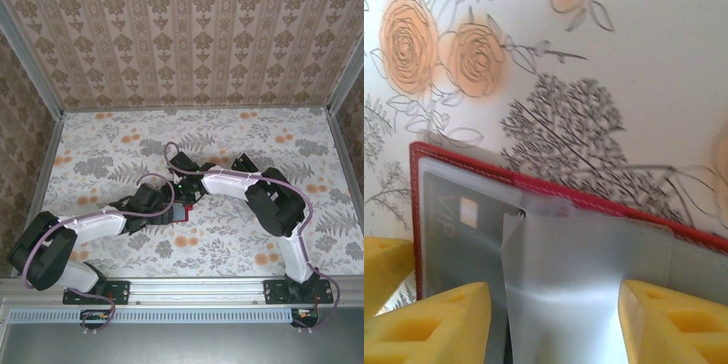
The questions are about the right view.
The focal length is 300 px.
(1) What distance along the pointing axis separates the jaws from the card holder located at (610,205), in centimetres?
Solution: 1.2 centimetres.
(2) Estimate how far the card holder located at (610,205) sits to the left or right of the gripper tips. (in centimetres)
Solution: Right by 1.8 centimetres.
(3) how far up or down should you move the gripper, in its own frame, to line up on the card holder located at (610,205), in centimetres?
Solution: Up by 2.5 centimetres.
